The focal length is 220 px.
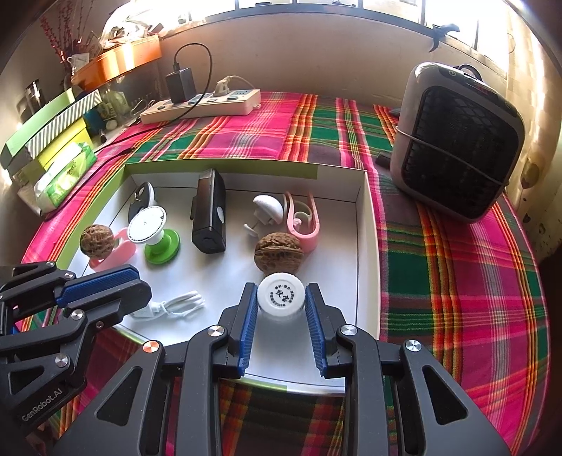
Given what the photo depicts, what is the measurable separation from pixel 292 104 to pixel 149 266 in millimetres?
341

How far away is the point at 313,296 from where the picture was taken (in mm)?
106

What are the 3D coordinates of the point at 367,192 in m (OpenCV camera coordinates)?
(0.061, -0.030, 0.139)

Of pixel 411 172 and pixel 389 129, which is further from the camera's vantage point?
pixel 389 129

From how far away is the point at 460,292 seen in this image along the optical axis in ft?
0.400

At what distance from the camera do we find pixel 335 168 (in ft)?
0.497

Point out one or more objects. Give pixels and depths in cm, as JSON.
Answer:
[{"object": "white-capped bottle", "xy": [281, 296], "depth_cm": 11.1}, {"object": "white tray", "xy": [369, 218], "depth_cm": 13.0}]

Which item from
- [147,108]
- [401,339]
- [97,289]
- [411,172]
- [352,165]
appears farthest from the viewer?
[147,108]

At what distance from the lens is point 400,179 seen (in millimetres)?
171

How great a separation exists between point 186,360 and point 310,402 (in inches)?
3.04

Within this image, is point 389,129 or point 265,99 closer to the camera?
point 389,129

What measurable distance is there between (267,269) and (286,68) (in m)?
0.474

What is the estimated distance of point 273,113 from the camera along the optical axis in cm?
30.7

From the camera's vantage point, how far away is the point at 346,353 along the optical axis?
7.0 cm

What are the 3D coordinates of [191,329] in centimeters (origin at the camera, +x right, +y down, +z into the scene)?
(-5.6, 5.9, 12.0)

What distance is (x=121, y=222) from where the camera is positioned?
0.176 m

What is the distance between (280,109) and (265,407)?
37.9 cm

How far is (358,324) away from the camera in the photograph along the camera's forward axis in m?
0.115
